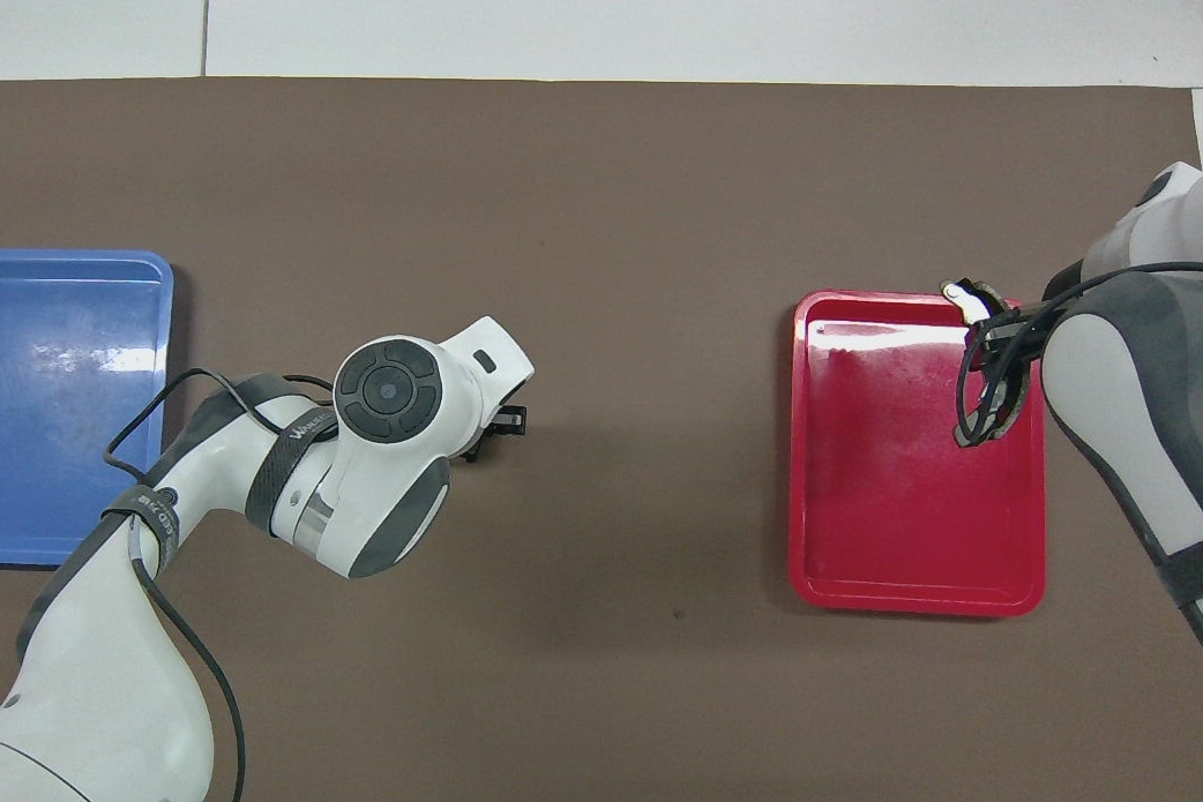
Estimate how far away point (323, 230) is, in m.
0.882
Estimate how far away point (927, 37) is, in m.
0.912
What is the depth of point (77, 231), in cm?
88.2
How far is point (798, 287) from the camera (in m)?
0.873
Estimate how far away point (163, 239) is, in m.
0.880
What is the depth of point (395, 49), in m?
0.909
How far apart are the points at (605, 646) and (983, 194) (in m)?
0.652
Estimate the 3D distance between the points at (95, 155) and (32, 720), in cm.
72.7
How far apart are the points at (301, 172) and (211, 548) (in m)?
0.425
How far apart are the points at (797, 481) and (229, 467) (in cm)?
56.5
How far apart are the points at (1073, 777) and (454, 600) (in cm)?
66.4
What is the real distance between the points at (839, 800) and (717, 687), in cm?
16.7
